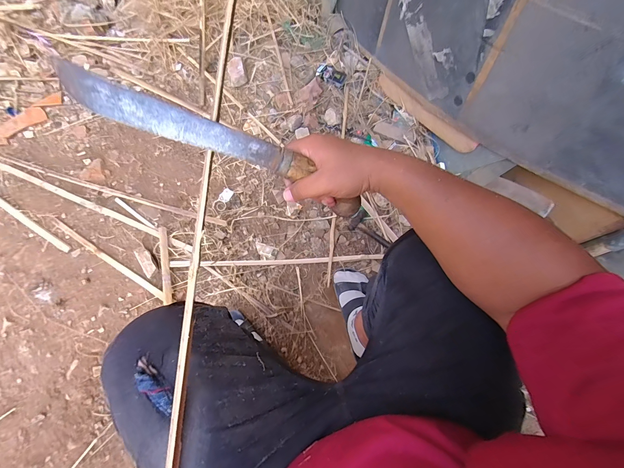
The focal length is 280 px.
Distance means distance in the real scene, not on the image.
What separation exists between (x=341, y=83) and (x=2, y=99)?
1.231 metres

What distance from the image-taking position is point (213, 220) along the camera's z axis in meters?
0.862

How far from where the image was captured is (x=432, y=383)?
13.57 inches

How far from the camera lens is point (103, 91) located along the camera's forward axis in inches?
10.38

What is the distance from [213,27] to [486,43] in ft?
3.293

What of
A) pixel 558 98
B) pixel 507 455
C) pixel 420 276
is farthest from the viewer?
pixel 558 98

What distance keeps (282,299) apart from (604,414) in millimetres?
642

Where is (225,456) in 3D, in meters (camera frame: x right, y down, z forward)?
(-0.098, 0.253, 0.314)

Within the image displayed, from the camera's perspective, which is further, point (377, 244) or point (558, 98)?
point (377, 244)

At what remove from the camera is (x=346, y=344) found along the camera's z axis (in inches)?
29.53

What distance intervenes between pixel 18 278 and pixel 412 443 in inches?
42.89

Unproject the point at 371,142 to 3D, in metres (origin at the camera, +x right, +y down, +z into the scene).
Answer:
(0.202, -0.309, 0.934)

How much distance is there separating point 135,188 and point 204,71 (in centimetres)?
53.4

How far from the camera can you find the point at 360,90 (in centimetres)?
100.9

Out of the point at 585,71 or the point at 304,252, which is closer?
the point at 585,71

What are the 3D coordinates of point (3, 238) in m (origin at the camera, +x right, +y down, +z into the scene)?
(-0.957, 0.014, 0.858)

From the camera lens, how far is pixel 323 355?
0.735 m

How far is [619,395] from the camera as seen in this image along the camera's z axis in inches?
7.42

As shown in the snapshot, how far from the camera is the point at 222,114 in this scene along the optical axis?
1025mm

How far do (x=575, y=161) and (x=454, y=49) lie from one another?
394mm

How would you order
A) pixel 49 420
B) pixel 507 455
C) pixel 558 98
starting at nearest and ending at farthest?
pixel 507 455
pixel 558 98
pixel 49 420

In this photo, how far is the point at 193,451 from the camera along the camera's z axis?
31.1 cm

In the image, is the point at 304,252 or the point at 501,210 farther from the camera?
the point at 304,252
